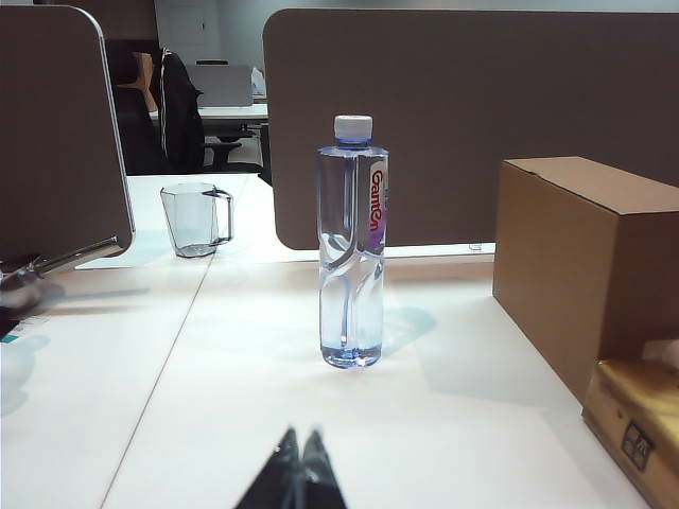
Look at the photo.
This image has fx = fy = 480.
farther from viewpoint the bottle at x=352, y=243 vs the surface at x=584, y=60 ... The surface at x=584, y=60
the surface at x=405, y=381 depth (from camera) ... 44.7 cm
the surface at x=33, y=438 distance from lens ... 37.7 cm
the surface at x=520, y=177 camera range ... 50.9 cm
the surface at x=431, y=162 camera depth ... 69.3 cm
depth at the surface at x=595, y=41 ... 65.1 cm
camera depth of the surface at x=146, y=278 ... 67.8 cm
